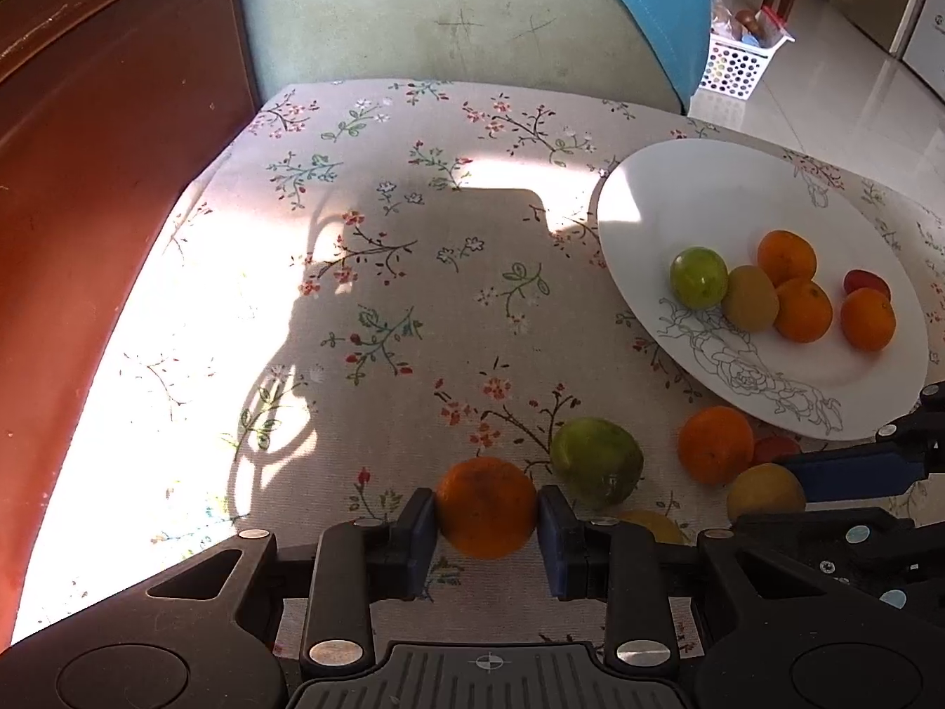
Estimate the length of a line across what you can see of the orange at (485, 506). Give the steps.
Real size ≈ 2.9 cm
Edges: (485, 457), (485, 559)
Size in the image = 559 - 457 = 102 px
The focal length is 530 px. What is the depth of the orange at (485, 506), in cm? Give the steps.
Depth = focal length * real size / size in the image = 530 * 2.9 / 102 = 15.1 cm
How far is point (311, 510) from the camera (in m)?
0.18
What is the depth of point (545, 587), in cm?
16.9
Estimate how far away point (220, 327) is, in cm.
21.7
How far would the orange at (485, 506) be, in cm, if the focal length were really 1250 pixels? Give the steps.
Depth = focal length * real size / size in the image = 1250 * 2.9 / 102 = 35.5 cm
